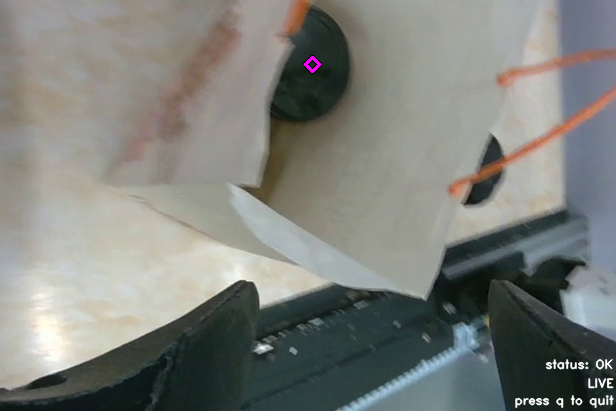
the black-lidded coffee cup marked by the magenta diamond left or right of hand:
Left
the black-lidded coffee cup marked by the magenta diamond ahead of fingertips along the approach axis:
24.7 cm
